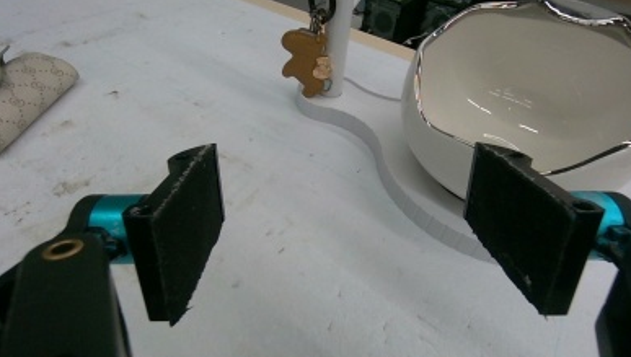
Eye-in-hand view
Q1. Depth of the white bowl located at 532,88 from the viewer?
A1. 24.5 centimetres

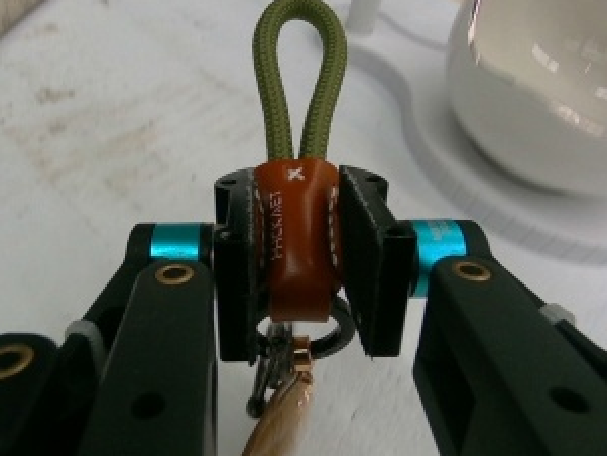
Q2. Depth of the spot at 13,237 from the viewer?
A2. 18.2 centimetres

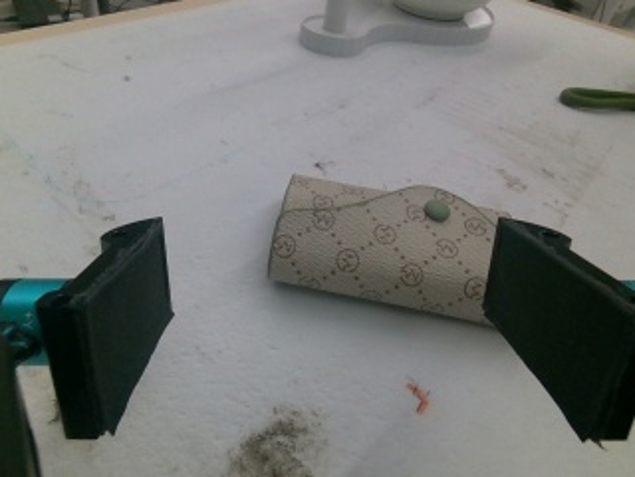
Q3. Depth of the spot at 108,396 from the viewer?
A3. 7.1 centimetres

